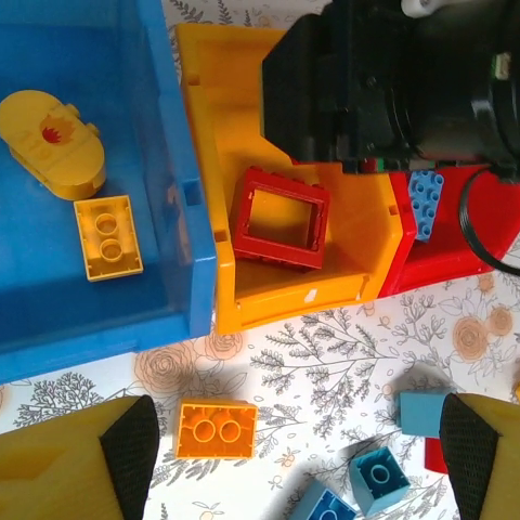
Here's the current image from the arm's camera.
Can the hand, opened 12 cm, get around the orange brick seen at 217,428? Yes or no? Yes
Say which is nearer to the lens: the red open-frame brick seen at 280,217 or the orange brick seen at 217,428. Tell me briefly. The orange brick, by the look of it.
teleop here, will the yellow-orange two-stud brick seen at 108,236 fit between the pads at 1 cm open? Yes or no? No
For my depth test, please say which of the blue bin seen at 184,163 and the yellow-orange two-stud brick seen at 108,236 is the farther object. Tell me briefly. The yellow-orange two-stud brick.
Could you estimate how far the blue flat brick seen at 424,203 is from the camera? Tell me briefly. That's 35.2 cm.
